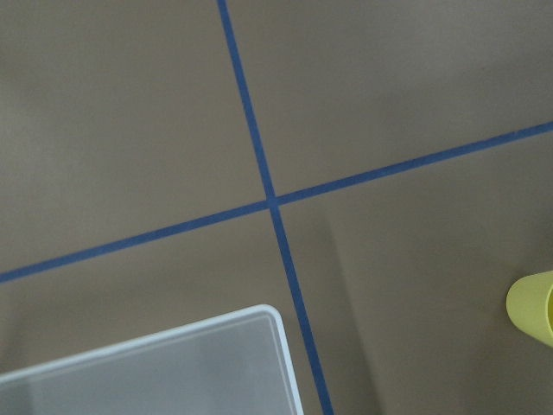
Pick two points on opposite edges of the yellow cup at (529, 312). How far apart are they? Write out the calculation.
Physical size ~ 5.3 cm
Opposite edges: (529, 276), (529, 335)
Size in pixels = 335 - 276 = 59 px
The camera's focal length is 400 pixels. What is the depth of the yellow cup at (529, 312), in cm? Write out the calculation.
Depth = focal length * physical size / size in pixels = 400 * 5.3 / 59 = 35.9 cm
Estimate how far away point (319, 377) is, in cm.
39.0
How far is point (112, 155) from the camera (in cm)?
43.6
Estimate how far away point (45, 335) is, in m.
0.41
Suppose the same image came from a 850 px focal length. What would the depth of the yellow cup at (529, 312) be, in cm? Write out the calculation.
Depth = focal length * physical size / size in pixels = 850 * 5.3 / 59 = 76.4 cm
